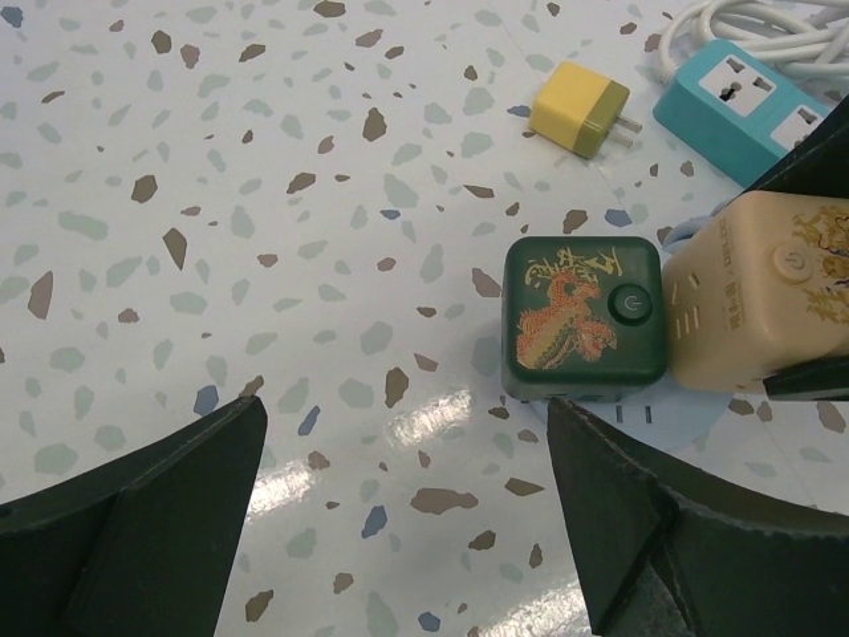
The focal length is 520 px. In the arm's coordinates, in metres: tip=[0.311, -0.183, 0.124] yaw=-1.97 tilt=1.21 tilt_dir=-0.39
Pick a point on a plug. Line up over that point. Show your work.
Plug: pixel (579, 105)
Spot straight below the gripper: (416, 455)
Gap right in the picture ≈ 0.092 m
Gap up in the picture ≈ 0.189 m
Picture right, in the arm's axes = (cos(yaw), sin(yaw)) = (cos(-1.97), sin(-1.97)) = (-0.389, -0.921)
Picture up, in the arm's axes = (-sin(yaw), cos(yaw)) = (0.921, -0.389)
Move = gap right × picture right + gap up × picture up = 0.092 × (-0.389, -0.921) + 0.189 × (0.921, -0.389) = (0.138, -0.158) m
New position = tip + move = (0.311, -0.183) + (0.138, -0.158) = (0.449, -0.341) m
Distance to move = √(0.138² + (-0.158)²) = 0.210 m
Already lined up (within 0.02 m)? 0.210 ≥ 0.02, so no
